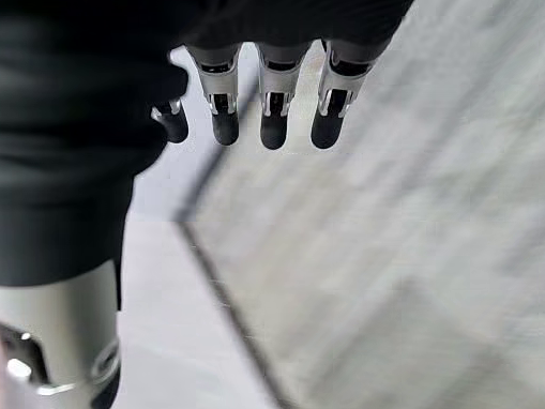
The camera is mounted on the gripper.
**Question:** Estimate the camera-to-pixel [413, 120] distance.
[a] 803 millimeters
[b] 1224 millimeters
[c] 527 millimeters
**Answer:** [a] 803 millimeters

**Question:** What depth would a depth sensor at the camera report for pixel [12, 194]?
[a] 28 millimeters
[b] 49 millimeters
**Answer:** [b] 49 millimeters

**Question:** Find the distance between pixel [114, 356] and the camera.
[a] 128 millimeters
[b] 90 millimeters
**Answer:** [b] 90 millimeters

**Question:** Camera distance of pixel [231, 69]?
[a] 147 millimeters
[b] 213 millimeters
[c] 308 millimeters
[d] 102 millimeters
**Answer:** [a] 147 millimeters

